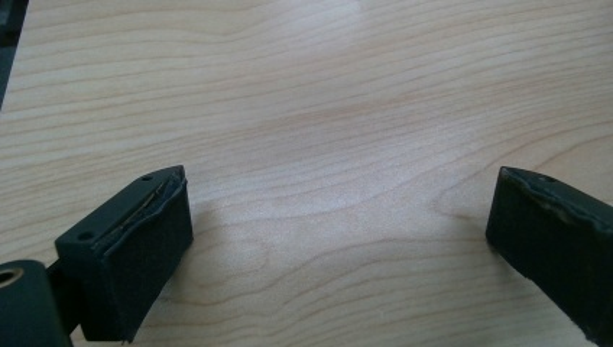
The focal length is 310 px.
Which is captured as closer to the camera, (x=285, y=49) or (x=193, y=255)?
(x=193, y=255)

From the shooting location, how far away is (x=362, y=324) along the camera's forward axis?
0.345ft

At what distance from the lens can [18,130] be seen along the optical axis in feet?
0.45

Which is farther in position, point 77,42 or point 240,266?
point 77,42

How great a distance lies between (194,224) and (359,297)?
0.216ft

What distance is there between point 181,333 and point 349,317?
5.7 centimetres

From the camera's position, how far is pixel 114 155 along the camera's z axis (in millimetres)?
132

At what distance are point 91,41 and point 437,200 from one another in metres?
0.18

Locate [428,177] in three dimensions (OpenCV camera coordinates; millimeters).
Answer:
(49, 1, 126)

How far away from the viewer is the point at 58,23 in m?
0.17

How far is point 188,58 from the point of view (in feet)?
0.50

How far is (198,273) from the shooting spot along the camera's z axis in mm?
104

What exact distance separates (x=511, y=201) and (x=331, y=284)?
6.2 cm

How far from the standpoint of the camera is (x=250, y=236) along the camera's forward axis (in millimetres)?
118

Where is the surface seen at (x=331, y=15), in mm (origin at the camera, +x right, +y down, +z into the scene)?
(13, -82, 162)

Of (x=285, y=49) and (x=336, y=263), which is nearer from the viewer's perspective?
(x=336, y=263)

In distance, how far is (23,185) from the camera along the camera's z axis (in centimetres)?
12.8

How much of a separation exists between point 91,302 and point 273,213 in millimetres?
68

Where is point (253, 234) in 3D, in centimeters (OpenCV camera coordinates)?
(-2.0, 2.3, 11.8)

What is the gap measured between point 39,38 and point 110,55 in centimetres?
4.2

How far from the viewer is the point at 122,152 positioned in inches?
5.24
